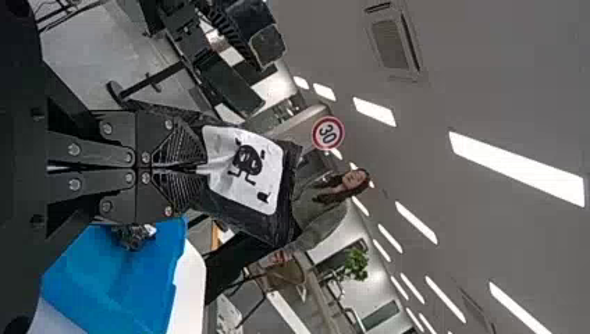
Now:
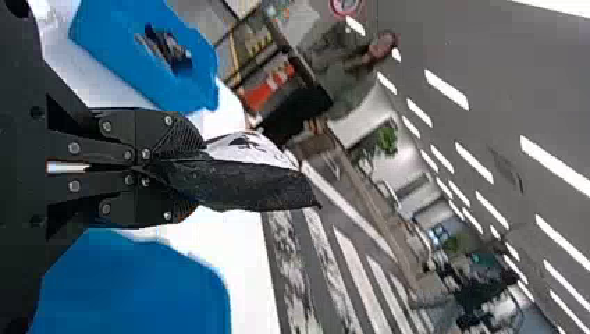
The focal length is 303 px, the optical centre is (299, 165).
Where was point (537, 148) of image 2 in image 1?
[505, 296]
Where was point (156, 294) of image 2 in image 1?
out of view
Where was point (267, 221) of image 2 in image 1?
out of view
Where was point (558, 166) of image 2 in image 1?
[530, 319]
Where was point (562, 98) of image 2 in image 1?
[524, 250]
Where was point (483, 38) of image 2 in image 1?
[448, 183]
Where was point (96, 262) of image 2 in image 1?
out of view
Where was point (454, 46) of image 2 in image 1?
[422, 184]
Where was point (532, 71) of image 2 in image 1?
[494, 220]
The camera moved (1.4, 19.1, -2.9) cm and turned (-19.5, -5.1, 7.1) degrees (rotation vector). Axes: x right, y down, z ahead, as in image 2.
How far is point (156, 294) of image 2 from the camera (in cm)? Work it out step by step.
In image 1: out of view, so can't triangulate
Depth by eye ≈ 23.2 cm
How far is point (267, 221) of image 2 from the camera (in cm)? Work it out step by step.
In image 1: out of view, so can't triangulate
Depth by eye ≈ 237.7 cm
